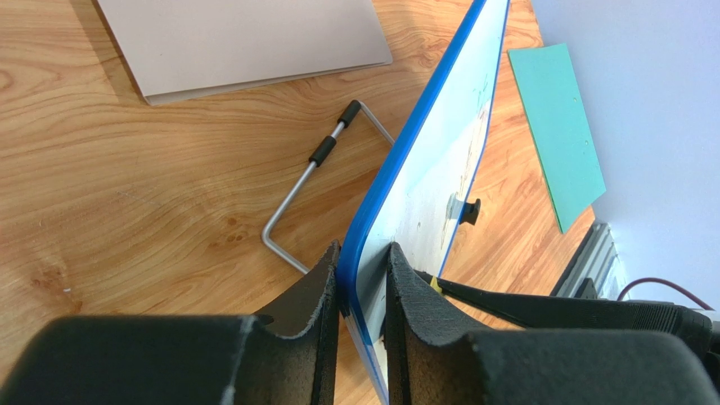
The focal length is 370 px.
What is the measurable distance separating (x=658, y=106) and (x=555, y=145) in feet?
0.719

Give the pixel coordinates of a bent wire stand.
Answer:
(323, 152)

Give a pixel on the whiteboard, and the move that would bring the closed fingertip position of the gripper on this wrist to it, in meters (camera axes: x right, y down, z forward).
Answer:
(440, 152), offset (0.039, -0.046, 0.036)

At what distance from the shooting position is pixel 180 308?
204 mm

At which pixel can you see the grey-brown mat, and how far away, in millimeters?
(245, 37), 250 millimeters

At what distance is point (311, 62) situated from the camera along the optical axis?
289mm

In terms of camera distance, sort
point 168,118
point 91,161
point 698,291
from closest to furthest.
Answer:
1. point 91,161
2. point 168,118
3. point 698,291

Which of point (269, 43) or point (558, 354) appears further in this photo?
point (269, 43)

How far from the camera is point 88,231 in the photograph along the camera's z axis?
0.594 ft

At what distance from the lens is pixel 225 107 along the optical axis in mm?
240

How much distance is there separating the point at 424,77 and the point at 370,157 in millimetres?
138

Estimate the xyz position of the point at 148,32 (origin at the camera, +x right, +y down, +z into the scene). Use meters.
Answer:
(-0.121, -0.097, 0.202)

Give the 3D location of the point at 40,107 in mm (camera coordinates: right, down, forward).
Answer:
(-159, -48, 176)

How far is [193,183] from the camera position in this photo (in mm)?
220

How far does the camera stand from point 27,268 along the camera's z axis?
0.165m

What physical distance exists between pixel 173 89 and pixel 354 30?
184mm

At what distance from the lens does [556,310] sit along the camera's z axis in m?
0.152

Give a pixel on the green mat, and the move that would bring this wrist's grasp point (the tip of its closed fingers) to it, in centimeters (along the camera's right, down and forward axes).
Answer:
[558, 118], offset (34.5, -17.5, 49.7)

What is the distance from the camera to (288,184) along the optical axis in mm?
264

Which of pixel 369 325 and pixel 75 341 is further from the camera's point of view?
pixel 369 325

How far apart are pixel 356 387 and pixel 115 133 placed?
0.234 m

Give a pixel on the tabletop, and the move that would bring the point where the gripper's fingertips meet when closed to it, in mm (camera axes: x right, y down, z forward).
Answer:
(127,185), offset (-128, -30, 47)
